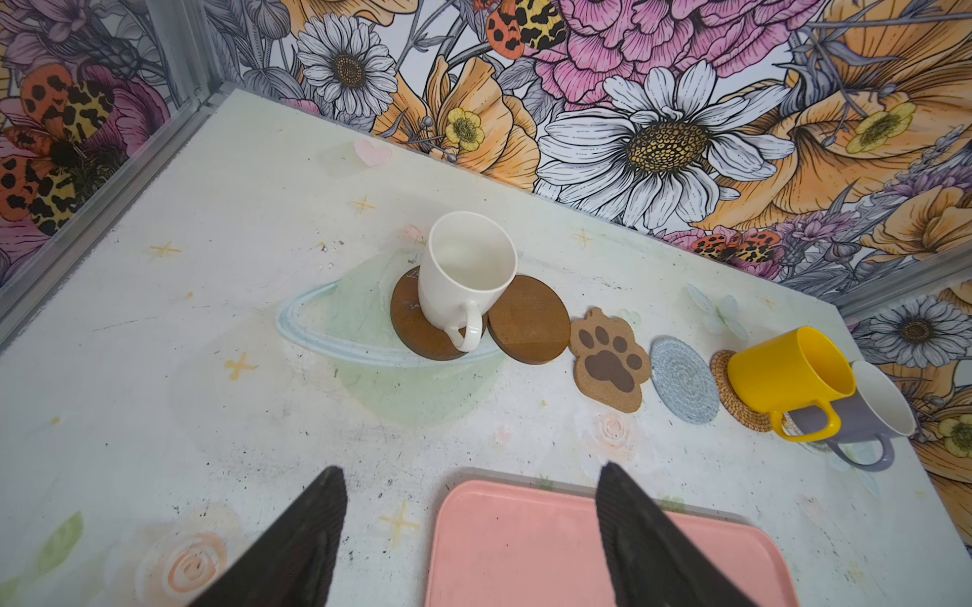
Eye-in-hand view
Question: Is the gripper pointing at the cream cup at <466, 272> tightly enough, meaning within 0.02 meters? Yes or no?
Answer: no

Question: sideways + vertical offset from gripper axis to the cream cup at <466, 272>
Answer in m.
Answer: left: 0.004 meters, then down: 0.057 meters

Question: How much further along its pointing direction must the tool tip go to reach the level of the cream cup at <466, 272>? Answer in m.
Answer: 0.270 meters

